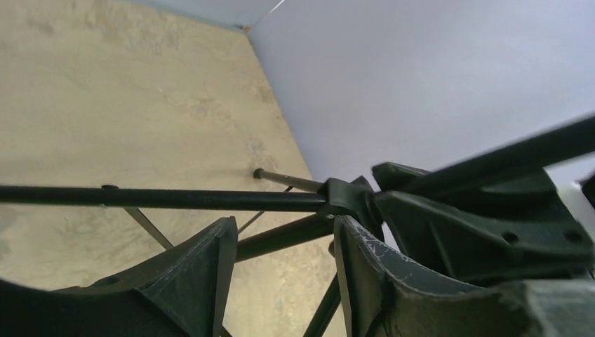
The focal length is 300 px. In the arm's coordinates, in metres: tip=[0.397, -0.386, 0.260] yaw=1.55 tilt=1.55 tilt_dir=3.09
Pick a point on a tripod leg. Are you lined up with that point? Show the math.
Tripod leg: at (309, 228)
Going straight down, the gripper lands at: (94, 314)
Error right in the image: about 0.059 m
Error up in the image: about 0.035 m
Image right, in the arm's axes = (cos(yaw), sin(yaw)) = (cos(1.55), sin(1.55)) = (0.021, 1.000)
Image up, in the arm's axes = (-sin(yaw), cos(yaw)) = (-1.000, 0.021)
Move = error right * image right + error up * image up = 0.059 * (0.021, 1.000) + 0.035 * (-1.000, 0.021) = (-0.034, 0.060) m
Goal = tip + move = (0.397, -0.386) + (-0.034, 0.060) = (0.363, -0.326) m
Length of the move = sqrt((-0.034)^2 + 0.060^2) = 0.069 m
Lined up (within 0.02 m)? 0.069 >= 0.02, so no
